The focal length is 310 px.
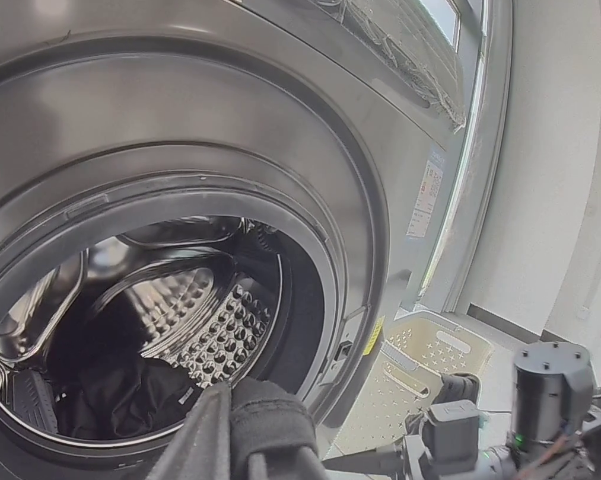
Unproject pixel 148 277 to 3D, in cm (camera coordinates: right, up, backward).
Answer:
(-24.1, -6.3, -45.1)

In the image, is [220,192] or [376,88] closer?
[220,192]

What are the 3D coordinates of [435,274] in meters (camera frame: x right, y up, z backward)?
(0.944, -0.238, -2.132)

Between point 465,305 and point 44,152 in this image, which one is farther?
point 465,305

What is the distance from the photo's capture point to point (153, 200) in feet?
0.454

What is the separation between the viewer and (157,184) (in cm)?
13.9

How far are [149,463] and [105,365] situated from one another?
149mm

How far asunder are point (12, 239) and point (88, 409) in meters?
0.324

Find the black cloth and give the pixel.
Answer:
[269, 417]

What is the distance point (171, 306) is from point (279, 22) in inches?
19.11

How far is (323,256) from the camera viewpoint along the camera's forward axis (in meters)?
0.253

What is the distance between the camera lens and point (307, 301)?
310 millimetres

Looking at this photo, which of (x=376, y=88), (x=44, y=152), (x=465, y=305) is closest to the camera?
(x=44, y=152)

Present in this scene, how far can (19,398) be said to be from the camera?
0.943ft

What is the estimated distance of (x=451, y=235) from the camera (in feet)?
6.876

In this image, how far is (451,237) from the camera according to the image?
82.66 inches

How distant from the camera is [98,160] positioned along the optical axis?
118 millimetres

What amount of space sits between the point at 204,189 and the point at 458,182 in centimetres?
223.9
